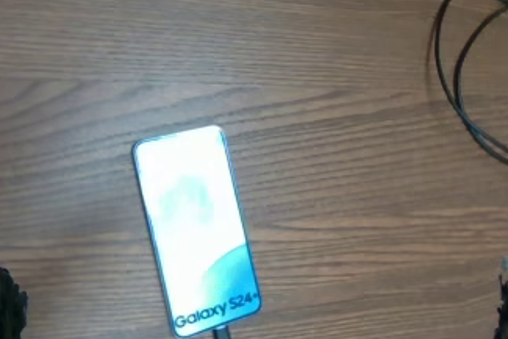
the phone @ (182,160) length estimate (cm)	15.7
